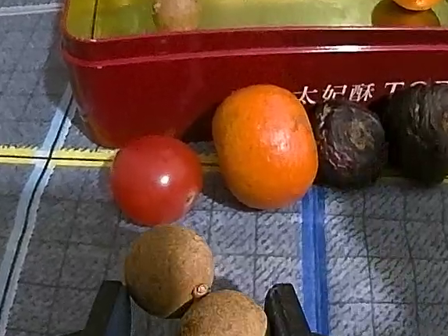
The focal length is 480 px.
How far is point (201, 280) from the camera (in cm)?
11.3
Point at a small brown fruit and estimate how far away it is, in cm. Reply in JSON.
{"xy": [175, 9], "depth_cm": 21.2}
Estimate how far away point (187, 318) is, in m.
0.108
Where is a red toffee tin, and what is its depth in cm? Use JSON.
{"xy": [318, 80], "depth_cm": 16.9}
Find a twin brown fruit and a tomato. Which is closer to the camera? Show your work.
Twin brown fruit: at (170, 271), depth ≈ 11.2 cm
Tomato: at (155, 179), depth ≈ 15.1 cm
Depths: 11.2 < 15.1
Answer: twin brown fruit
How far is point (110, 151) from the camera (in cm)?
19.0
